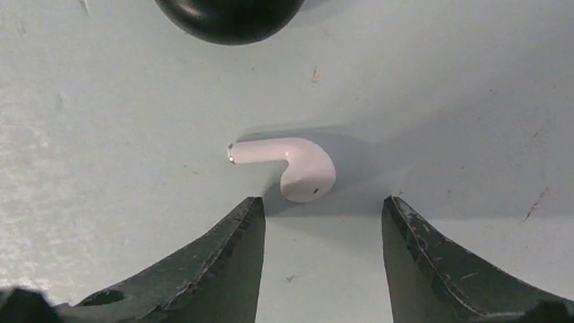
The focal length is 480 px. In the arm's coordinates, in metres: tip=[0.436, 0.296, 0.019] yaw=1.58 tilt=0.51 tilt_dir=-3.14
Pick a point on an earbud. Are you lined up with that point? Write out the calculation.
Earbud: pixel (308, 177)
Where the gripper would land: (322, 203)
Offset right in the picture ≈ -0.004 m
Offset up in the picture ≈ 0.009 m
Picture right, in the arm's axes = (cos(yaw), sin(yaw)) = (cos(1.58), sin(1.58)) = (-0.009, 1.000)
Picture up, in the arm's axes = (-sin(yaw), cos(yaw)) = (-1.000, -0.009)
Move = offset right · picture right + offset up · picture up = -0.004 · (-0.009, 1.000) + 0.009 · (-1.000, -0.009) = (-0.009, -0.004) m
Target = tip + move = (0.436, 0.296) + (-0.009, -0.004) = (0.427, 0.292) m
Distance to move = √((-0.009)² + (-0.004)²) = 0.010 m
Lined up (within 0.02 m)? 0.010 < 0.02, so yes
